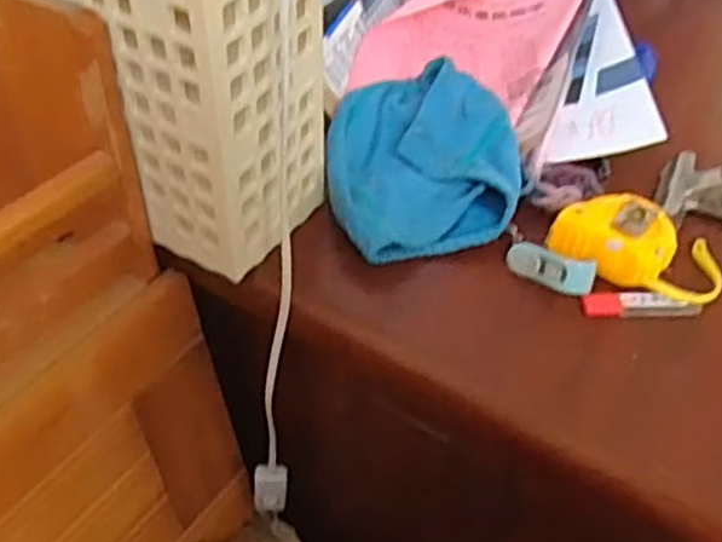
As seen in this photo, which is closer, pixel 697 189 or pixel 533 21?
pixel 697 189

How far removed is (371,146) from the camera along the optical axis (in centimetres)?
56.7

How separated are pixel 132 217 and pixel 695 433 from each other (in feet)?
1.147

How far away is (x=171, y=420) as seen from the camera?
549 millimetres

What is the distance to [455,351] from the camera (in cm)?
47.1

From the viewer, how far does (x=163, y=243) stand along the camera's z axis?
506 millimetres

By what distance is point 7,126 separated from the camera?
19.56 inches

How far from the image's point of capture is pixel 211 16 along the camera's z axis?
0.370 metres

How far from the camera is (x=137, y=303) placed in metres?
0.508

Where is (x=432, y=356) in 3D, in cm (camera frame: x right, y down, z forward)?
(4.1, 5.0, 46.6)

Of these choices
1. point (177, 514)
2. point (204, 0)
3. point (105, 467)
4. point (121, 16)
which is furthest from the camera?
point (177, 514)

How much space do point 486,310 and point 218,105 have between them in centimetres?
21.0

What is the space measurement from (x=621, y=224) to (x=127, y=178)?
30.3 cm

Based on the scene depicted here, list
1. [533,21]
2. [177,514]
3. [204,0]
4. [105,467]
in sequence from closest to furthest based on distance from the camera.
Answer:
[204,0]
[105,467]
[177,514]
[533,21]

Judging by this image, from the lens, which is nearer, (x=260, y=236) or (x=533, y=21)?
(x=260, y=236)

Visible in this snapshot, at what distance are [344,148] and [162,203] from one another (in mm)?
132

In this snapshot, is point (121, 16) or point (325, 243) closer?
point (121, 16)

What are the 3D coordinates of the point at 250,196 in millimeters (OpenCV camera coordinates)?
(-68, -45, 468)

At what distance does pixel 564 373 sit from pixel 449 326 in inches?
2.83

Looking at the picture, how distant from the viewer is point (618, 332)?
1.564 ft

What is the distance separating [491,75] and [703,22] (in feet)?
0.713

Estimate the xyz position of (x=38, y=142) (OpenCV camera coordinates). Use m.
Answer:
(-0.225, -0.090, 0.519)

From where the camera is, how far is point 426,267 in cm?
51.4
